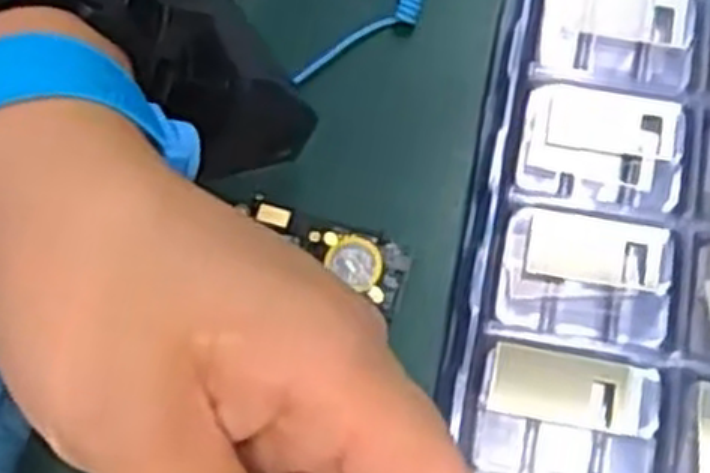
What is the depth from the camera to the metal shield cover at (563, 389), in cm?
33.2
